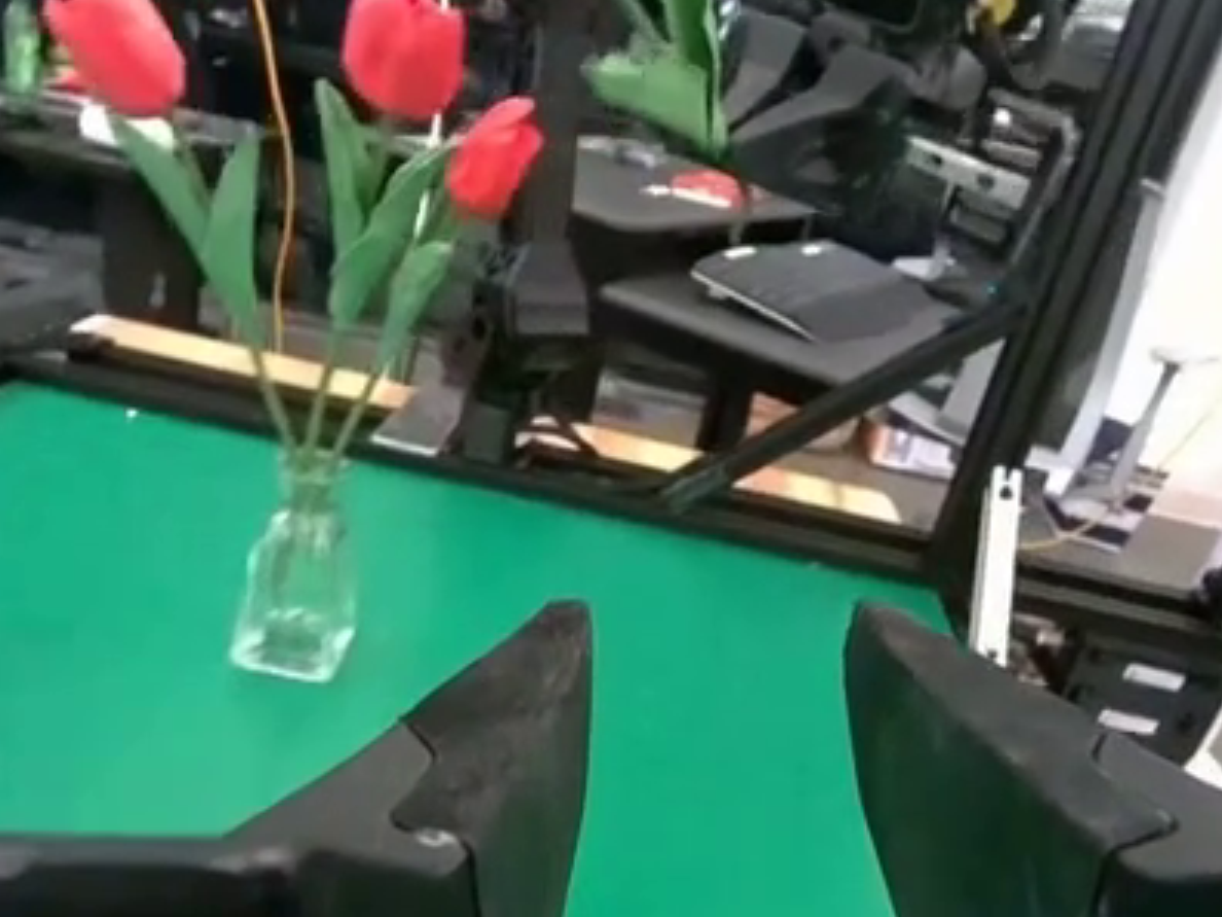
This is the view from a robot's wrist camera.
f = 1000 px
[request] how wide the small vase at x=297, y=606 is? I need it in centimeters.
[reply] 5.1 centimeters wide.
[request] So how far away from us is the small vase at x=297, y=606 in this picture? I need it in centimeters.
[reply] I'd say 50.6 centimeters.
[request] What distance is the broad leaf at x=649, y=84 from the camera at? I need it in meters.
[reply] About 0.403 meters.
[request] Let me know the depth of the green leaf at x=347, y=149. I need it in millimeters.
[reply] Roughly 366 millimeters.
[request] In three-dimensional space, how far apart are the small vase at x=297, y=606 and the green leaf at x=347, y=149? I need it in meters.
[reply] Roughly 0.241 meters.
